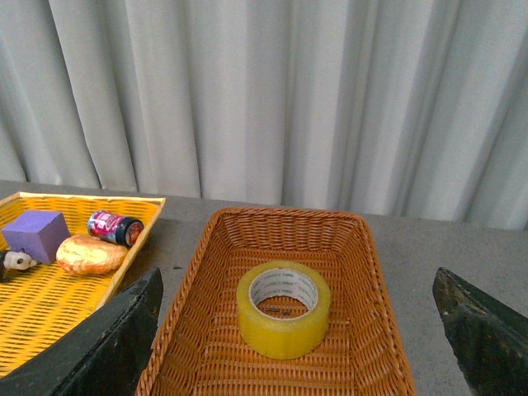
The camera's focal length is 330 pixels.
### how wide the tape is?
0.101 m.

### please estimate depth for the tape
0.349 m.

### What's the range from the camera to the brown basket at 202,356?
0.364 m.

